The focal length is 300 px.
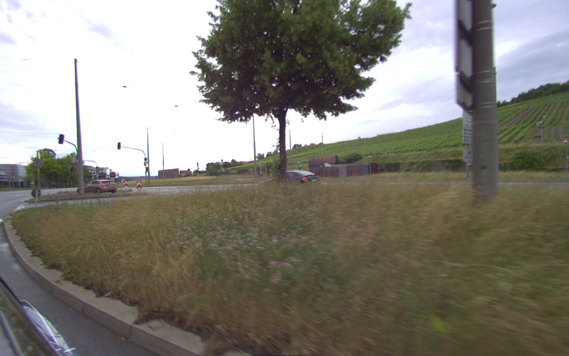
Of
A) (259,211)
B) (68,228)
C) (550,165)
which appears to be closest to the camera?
(259,211)

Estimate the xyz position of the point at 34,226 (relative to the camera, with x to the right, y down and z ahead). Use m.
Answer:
(-6.27, 1.23, 7.54)

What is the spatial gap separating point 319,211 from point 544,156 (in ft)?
171

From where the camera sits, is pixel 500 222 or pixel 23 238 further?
pixel 23 238

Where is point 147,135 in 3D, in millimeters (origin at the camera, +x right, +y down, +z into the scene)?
(-27707, -8492, 61665)

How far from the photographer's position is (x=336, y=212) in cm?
555

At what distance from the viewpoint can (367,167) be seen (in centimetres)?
6217

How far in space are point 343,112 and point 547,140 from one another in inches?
2598

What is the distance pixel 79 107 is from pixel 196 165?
43339mm

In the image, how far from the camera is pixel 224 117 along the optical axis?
991 cm

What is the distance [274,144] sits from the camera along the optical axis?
9.99m

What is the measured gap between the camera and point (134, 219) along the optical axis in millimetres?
7750

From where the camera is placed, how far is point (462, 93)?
491 centimetres

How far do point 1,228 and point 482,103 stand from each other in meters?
14.1

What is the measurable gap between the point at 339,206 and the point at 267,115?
5033 millimetres

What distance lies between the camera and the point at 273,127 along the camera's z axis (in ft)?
33.5

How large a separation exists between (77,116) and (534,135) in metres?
87.3

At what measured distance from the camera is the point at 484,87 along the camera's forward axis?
5293 mm

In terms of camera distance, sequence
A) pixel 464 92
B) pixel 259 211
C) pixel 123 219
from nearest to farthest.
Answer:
pixel 464 92 < pixel 259 211 < pixel 123 219

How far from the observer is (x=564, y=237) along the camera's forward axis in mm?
3008

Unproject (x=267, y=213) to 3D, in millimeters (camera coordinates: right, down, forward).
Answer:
(-249, 670, 5661)

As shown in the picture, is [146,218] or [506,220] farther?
[146,218]
